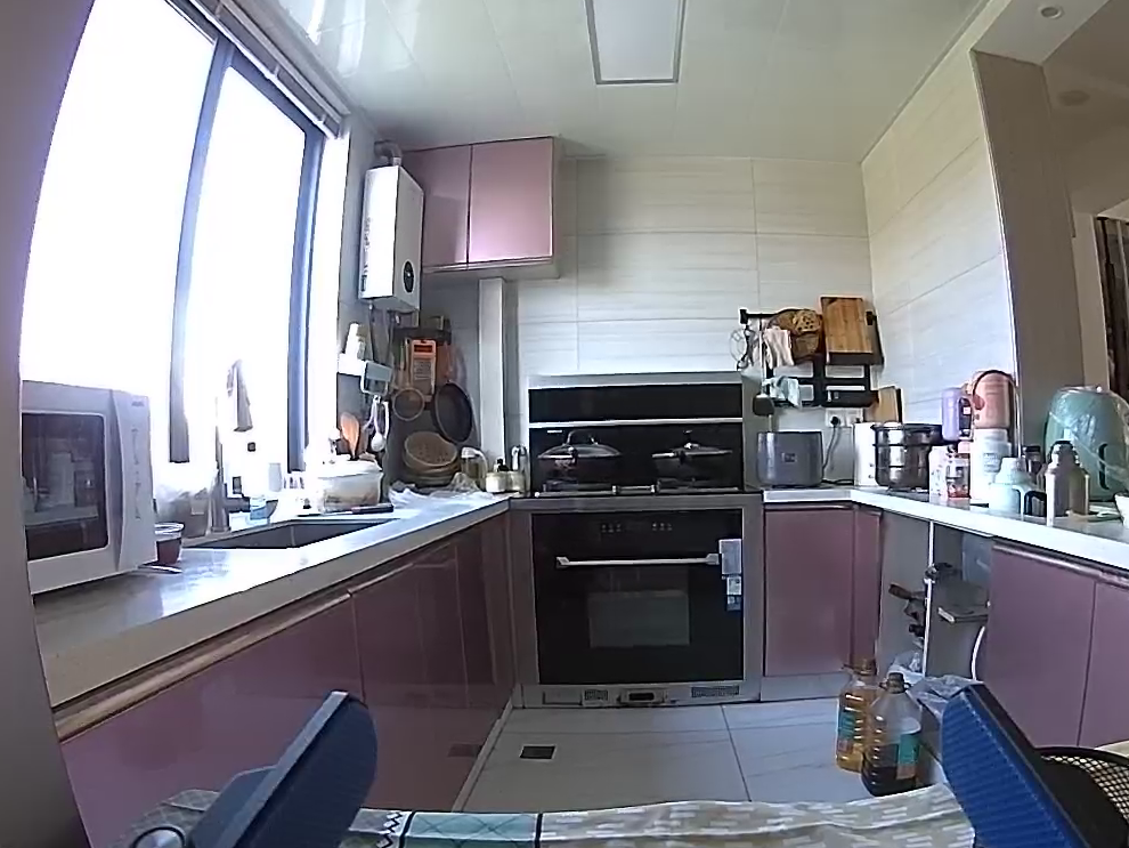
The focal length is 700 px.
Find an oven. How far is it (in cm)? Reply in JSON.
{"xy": [641, 606], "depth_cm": 244.8}
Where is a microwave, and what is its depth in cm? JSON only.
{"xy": [83, 442], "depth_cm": 63.1}
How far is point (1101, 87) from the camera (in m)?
1.899
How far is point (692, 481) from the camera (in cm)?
256.6
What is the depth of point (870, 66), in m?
2.000
